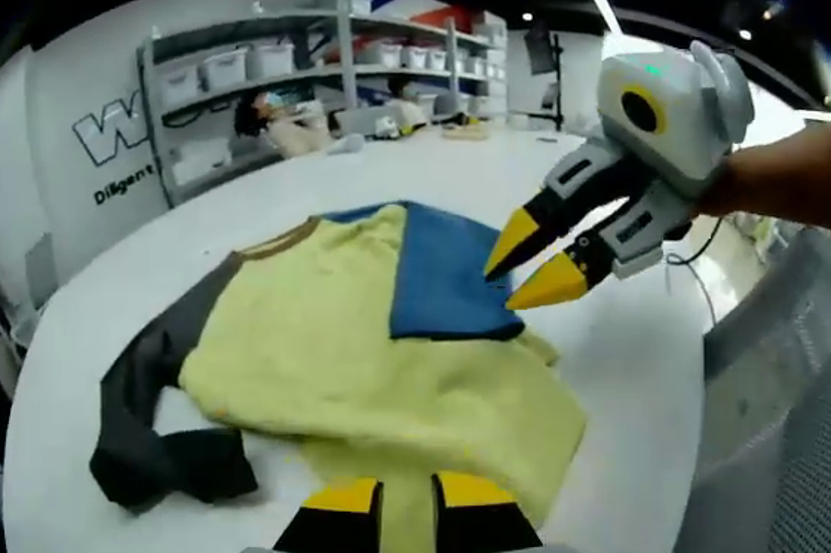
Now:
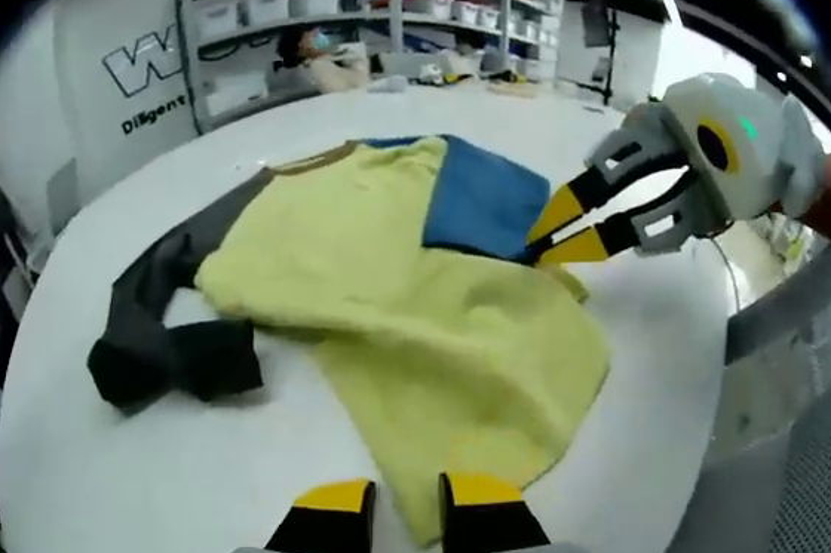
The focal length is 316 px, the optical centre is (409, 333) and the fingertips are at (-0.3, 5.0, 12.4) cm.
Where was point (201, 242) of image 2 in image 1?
[179, 338]
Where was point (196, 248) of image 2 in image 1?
[176, 345]
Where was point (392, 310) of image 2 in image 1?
[368, 407]
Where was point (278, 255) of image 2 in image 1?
[254, 353]
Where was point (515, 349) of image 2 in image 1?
[491, 429]
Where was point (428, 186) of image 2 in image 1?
[391, 264]
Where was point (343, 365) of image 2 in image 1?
[330, 461]
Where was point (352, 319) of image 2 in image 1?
[331, 426]
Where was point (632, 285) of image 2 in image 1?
[603, 332]
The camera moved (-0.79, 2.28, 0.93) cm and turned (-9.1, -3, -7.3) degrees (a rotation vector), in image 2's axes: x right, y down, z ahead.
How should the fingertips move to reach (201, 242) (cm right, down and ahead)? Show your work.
In image 1: (179, 338)
Lens distortion: too large to triangulate
Depth by eye: about 22.6 cm
Right of the camera: about -18.4 cm
Down from the camera: about -8.0 cm
Offset = (right, down, depth) - fingertips = (-18.4, -8.0, 22.6) - (-0.3, 5.0, 12.4) = (-18.1, -13.0, 10.2) cm
Is that point where the fingertips would close? no
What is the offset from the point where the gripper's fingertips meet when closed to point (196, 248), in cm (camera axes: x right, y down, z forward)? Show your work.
In image 1: (176, 345)
Lens distortion: too large to triangulate
Depth by eye: about 21.5 cm
Right of the camera: about -17.9 cm
Down from the camera: about -7.2 cm
Offset = (right, down, depth) - fingertips = (-17.9, -7.2, 21.5) - (-0.3, 5.0, 12.4) = (-17.6, -12.2, 9.1) cm
Is that point where the fingertips would close? no
